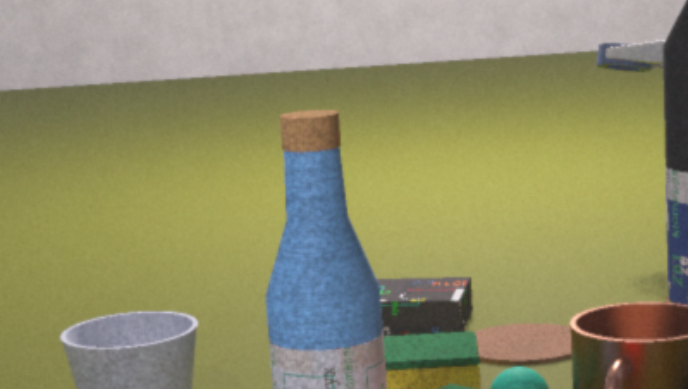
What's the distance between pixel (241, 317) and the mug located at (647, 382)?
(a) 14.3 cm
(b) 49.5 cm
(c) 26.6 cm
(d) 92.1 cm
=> (b)
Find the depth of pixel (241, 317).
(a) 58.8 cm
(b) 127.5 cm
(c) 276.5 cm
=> (b)
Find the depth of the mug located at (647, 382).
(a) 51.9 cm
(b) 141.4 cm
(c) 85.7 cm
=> (c)
